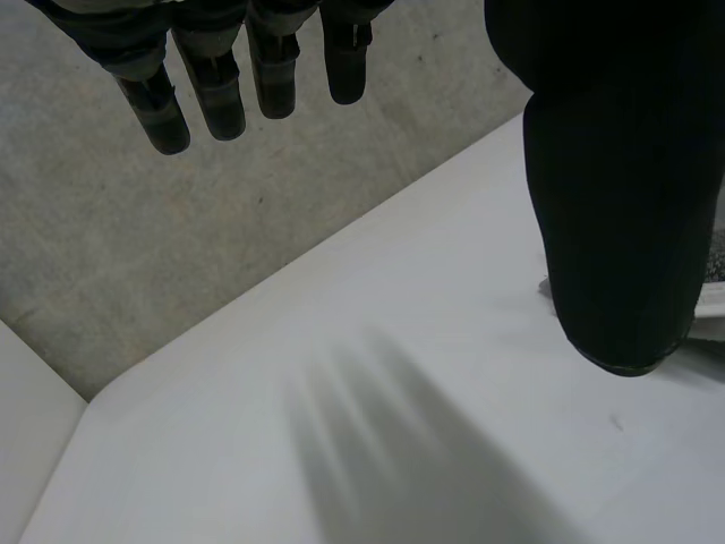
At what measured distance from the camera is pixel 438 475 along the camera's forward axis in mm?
248

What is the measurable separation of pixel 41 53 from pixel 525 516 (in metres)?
0.656

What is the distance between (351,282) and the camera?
1.678 feet

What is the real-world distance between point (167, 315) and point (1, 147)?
0.912 feet

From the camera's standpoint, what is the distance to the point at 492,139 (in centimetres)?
68.1

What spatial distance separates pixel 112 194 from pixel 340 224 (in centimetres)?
30.8

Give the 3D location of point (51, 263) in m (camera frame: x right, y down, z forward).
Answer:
(-0.402, -0.016, 0.568)

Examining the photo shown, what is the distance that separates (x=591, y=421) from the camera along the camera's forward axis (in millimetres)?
232

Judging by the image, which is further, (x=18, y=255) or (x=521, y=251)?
(x=18, y=255)

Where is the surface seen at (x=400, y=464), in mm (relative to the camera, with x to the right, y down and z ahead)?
(22, 114, 269)

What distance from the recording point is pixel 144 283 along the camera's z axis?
609mm

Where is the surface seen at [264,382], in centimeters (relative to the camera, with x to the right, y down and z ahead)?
(-9.3, 10.0, 41.6)

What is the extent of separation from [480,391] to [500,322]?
0.067m

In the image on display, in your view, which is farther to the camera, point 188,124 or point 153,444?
point 188,124

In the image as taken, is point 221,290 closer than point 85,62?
No

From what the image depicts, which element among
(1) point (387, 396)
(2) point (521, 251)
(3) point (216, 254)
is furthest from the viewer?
(3) point (216, 254)

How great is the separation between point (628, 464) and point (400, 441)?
5.07 inches

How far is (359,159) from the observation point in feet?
2.164

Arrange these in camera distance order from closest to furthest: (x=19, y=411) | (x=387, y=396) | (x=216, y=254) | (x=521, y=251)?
(x=387, y=396) < (x=521, y=251) < (x=19, y=411) < (x=216, y=254)

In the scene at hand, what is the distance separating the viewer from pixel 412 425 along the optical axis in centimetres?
29.1

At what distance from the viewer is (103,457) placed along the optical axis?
44.4 centimetres

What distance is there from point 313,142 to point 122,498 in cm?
47.7

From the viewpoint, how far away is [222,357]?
50.2 cm
